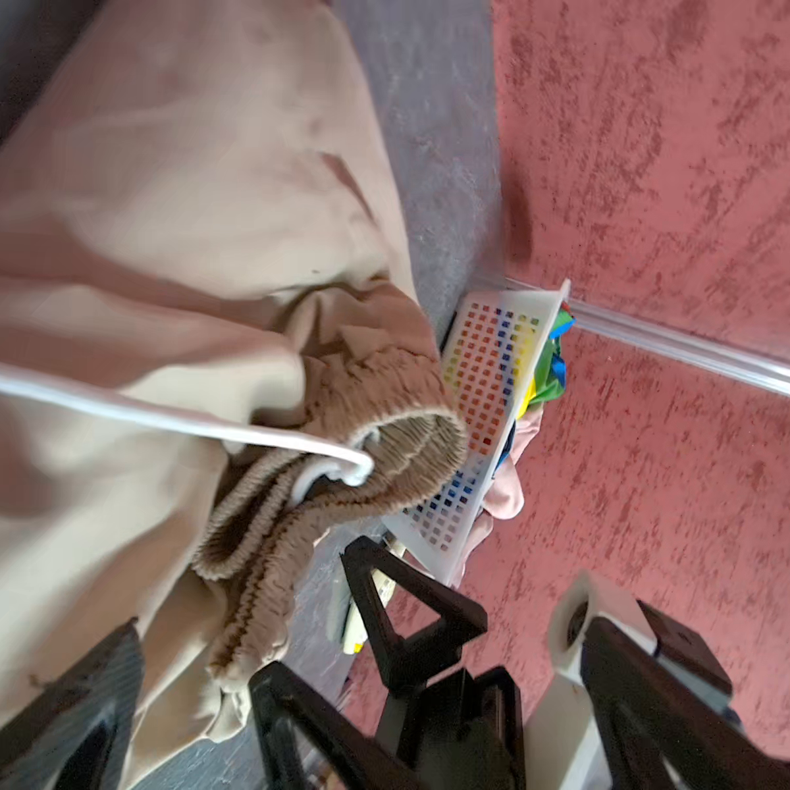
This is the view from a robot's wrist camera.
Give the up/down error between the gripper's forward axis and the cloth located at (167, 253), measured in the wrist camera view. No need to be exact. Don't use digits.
up: sixty-seven millimetres
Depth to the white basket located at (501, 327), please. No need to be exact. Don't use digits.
four hundred seventy-three millimetres
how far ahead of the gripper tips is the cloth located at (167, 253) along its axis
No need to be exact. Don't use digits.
fifty-one millimetres
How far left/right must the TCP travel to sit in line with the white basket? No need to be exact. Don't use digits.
right: one hundred fifty-three millimetres
